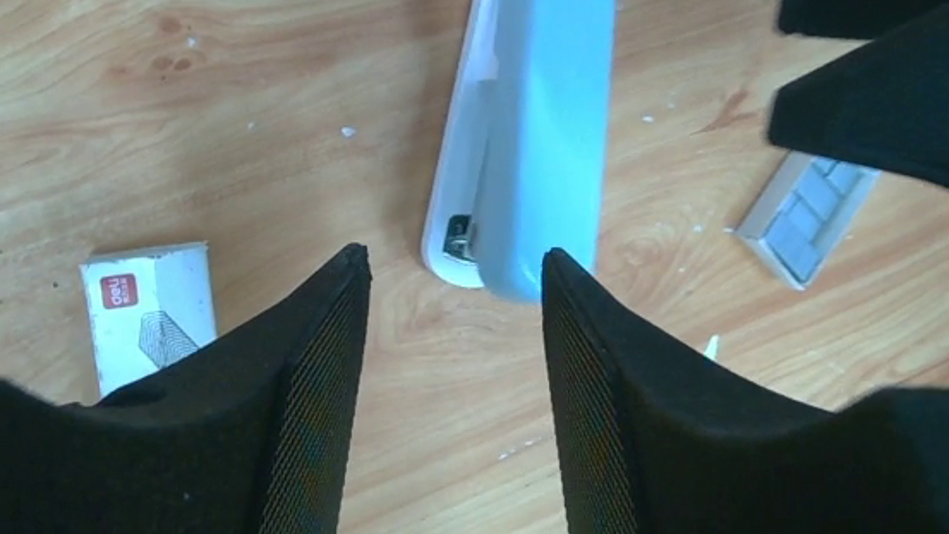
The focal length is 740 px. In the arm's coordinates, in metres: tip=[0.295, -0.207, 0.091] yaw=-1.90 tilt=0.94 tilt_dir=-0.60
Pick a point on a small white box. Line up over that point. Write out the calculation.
Small white box: pixel (146, 285)
Spot straight below the gripper: (361, 232)
Gap right in the picture ≈ -0.060 m
Gap up in the picture ≈ -0.013 m
Picture right, in the arm's axes = (cos(yaw), sin(yaw)) = (cos(-1.90), sin(-1.90)) = (-0.323, -0.946)
Picture up, in the arm's axes = (-sin(yaw), cos(yaw)) = (0.946, -0.323)
Move = gap right × picture right + gap up × picture up = -0.060 × (-0.323, -0.946) + (-0.013) × (0.946, -0.323) = (0.007, 0.061) m
Goal = tip + move = (0.295, -0.207) + (0.007, 0.061) = (0.302, -0.146) m
Distance to move = √(0.007² + 0.061²) = 0.061 m
Lined up before moving (within 0.02 m)? 0.061 ≥ 0.02, so no
